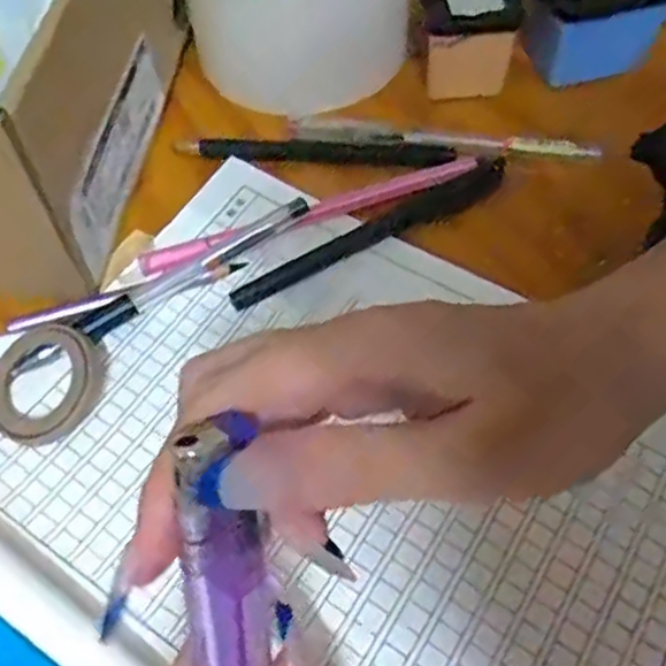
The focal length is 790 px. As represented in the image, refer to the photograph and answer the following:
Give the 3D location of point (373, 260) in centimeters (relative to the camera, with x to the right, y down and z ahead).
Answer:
(1.7, -3.1, 33.5)

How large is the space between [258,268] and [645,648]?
0.20 meters

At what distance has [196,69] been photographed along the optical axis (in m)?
0.40

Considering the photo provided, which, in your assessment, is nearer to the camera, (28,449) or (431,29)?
(28,449)

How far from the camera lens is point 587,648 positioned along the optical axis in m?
0.26

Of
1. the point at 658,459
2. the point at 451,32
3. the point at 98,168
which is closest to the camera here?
the point at 658,459

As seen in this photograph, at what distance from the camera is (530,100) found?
381 mm

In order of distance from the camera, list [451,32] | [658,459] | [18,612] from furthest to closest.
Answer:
[451,32], [658,459], [18,612]

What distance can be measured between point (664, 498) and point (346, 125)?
0.21 m

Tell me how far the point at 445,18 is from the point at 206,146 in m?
0.12

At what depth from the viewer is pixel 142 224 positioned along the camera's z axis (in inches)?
13.93

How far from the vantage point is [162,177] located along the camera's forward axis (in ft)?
1.20

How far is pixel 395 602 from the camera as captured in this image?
25.9cm

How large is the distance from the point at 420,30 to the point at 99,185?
165 millimetres

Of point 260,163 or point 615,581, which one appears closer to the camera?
point 615,581

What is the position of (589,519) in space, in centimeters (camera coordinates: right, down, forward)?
(8.7, 6.3, 27.4)

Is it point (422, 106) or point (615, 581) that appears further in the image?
point (422, 106)

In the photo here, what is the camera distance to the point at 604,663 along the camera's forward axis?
0.829ft

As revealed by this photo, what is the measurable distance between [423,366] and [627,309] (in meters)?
0.07

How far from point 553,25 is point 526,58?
0.02 m

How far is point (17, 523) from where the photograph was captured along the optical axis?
0.906 feet

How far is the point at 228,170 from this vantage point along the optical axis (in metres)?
0.36

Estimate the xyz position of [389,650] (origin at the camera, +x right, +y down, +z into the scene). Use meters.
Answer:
(0.017, 0.098, 0.253)
